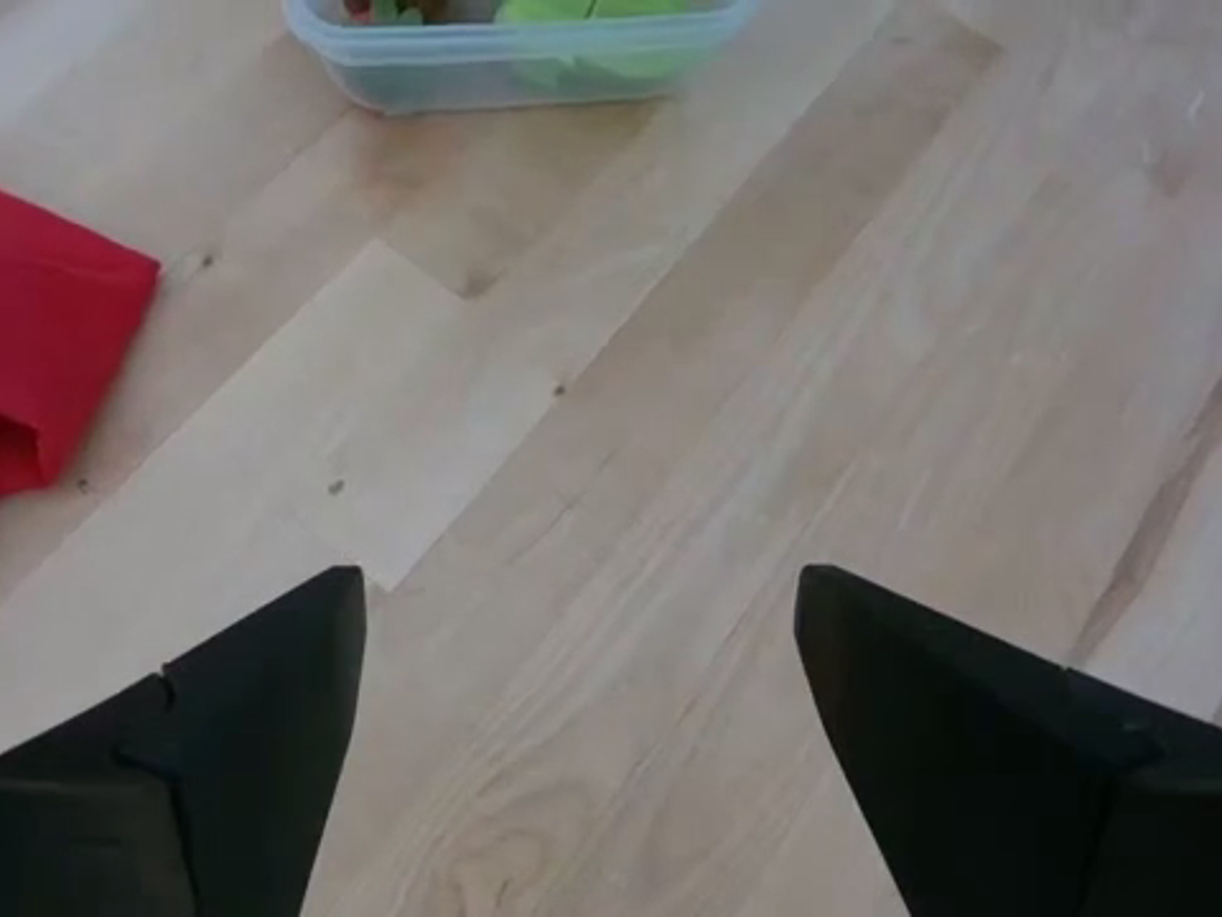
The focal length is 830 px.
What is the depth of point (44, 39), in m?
0.33
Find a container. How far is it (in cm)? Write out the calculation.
Location: (474, 64)
Endpoints: (322, 57), (711, 57)
Size in pixels = 711 - 322 = 389 px
Physical size ≈ 13.8 cm
Distance from the camera = focal length · physical size / size in pixels = 830 · 13.8 / 389 = 29.4 cm
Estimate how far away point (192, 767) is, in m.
0.06
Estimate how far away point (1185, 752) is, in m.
0.06
